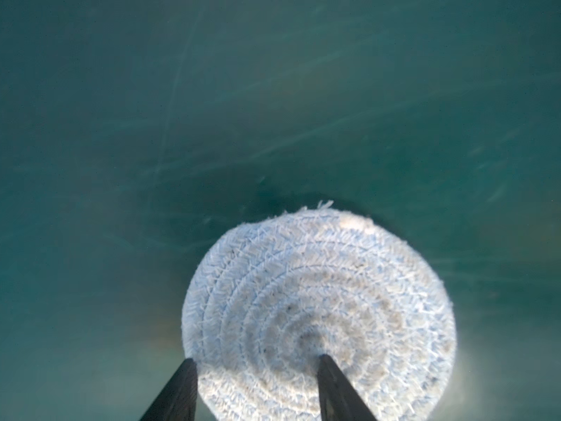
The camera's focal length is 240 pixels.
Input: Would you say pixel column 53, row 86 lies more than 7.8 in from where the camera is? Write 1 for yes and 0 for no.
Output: 0
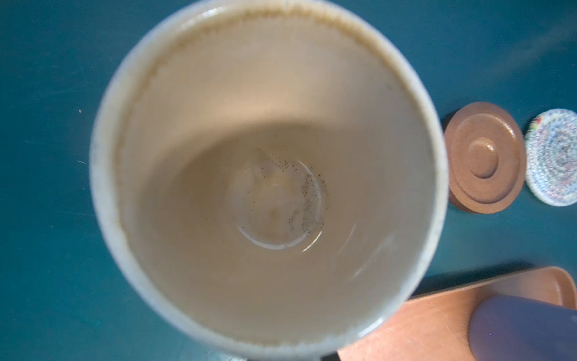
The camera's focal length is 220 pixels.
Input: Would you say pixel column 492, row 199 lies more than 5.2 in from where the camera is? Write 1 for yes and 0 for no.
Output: 1
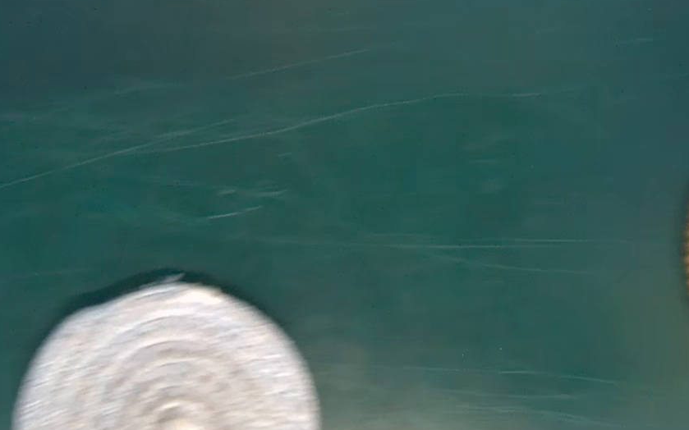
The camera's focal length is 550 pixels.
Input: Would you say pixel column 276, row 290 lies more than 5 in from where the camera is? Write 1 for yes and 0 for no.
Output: 1
